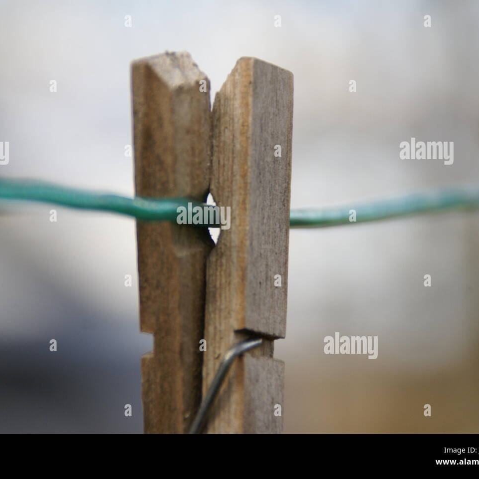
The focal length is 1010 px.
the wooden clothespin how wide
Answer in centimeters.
1.6 centimetres
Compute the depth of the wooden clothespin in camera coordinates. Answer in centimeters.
10.7 centimetres
